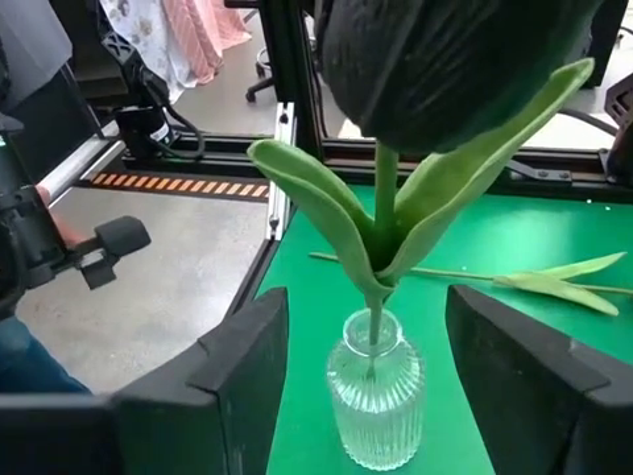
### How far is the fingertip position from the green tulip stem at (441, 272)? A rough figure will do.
31 cm

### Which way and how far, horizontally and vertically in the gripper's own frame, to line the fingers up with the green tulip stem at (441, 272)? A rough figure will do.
right 10 cm and down 12 cm

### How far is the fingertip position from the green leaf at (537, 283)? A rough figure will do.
32 cm

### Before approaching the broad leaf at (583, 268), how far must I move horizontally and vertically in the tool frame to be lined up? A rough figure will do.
right 22 cm and down 10 cm

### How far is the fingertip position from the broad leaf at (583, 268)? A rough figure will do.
35 cm

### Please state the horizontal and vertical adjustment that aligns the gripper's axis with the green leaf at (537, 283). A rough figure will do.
right 18 cm and down 12 cm

